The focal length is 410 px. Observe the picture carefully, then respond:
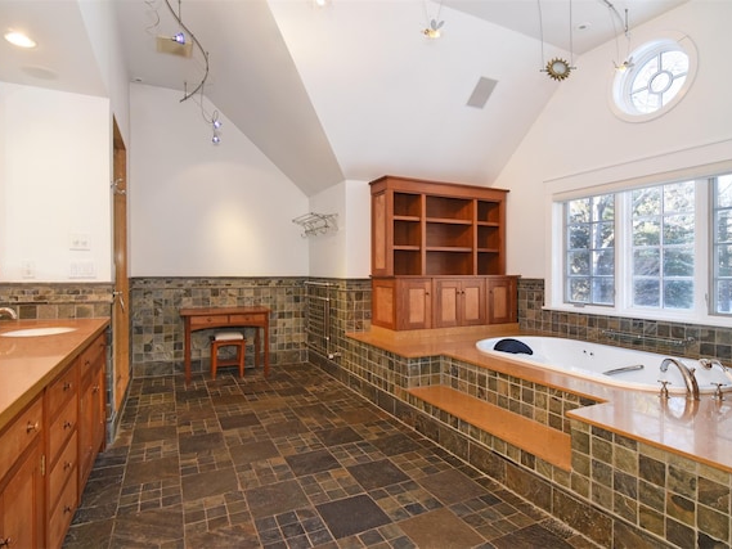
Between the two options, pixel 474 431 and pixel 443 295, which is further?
pixel 443 295

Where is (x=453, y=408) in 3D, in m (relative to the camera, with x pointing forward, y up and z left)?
(2.94, -0.95, -0.62)

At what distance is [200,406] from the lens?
369cm

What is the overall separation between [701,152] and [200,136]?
495cm

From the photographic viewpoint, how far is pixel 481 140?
4.52m

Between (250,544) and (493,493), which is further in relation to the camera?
(493,493)

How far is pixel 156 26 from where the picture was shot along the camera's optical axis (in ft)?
11.8

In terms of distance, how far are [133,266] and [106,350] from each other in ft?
7.09

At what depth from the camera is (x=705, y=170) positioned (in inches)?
125

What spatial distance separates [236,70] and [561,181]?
3.46m

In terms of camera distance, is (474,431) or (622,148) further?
(622,148)

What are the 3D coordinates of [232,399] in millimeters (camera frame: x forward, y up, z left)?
(3903, -1196, 1284)

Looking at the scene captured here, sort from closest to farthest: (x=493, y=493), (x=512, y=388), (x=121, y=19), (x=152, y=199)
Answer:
(x=493, y=493)
(x=512, y=388)
(x=121, y=19)
(x=152, y=199)

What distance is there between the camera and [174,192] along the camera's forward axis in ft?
15.8

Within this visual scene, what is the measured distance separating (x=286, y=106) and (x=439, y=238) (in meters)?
2.31

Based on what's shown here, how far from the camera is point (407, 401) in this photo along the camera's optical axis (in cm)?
335

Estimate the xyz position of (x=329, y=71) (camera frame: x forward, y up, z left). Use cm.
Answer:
(345, 171, 31)

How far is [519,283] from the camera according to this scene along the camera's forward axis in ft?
16.0

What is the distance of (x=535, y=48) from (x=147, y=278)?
4.73 metres

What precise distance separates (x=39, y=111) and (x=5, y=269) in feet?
3.37

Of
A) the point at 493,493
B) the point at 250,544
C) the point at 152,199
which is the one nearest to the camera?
the point at 250,544

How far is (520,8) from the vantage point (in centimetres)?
336

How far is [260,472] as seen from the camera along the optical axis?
8.28 feet
